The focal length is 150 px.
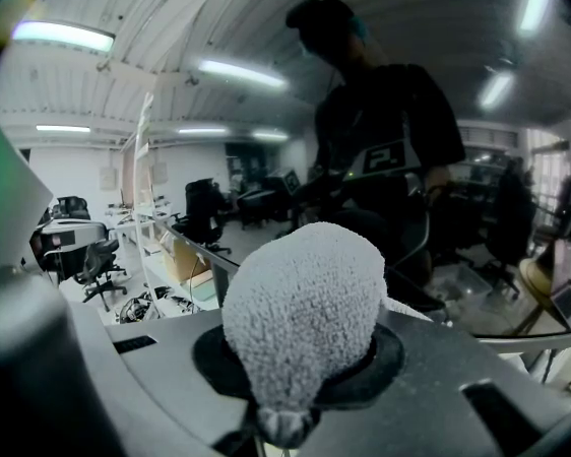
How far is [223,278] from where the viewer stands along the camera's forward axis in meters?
0.518

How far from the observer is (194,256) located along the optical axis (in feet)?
2.840

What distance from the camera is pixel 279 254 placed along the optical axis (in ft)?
0.230

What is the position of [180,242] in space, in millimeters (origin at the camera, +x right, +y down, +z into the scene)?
(-585, 81, 788)

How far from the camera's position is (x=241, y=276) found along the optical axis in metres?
0.070

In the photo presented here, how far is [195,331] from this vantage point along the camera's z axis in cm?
6.0

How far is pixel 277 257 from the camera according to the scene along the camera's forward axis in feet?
0.226

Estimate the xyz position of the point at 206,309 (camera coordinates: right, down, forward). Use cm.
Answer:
(-37.4, 37.9, 65.8)

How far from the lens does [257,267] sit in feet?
0.227

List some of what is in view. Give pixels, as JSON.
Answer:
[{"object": "grey cloth", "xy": [304, 309]}]

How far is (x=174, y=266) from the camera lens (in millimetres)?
813
